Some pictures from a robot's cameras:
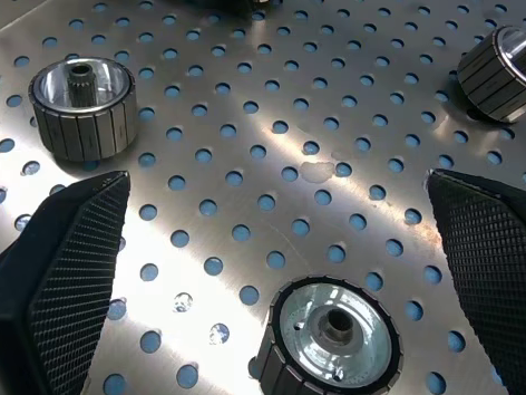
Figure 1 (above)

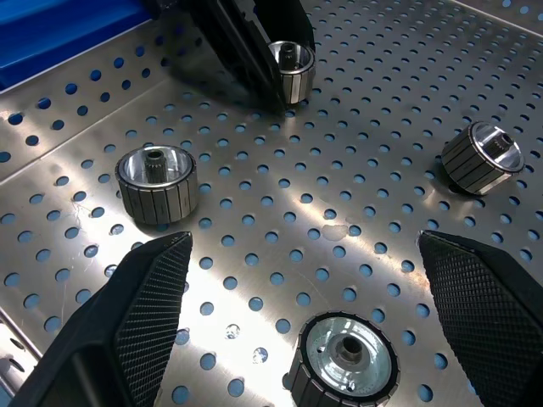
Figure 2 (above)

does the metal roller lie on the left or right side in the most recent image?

Left.

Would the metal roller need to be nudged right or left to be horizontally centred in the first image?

Right.

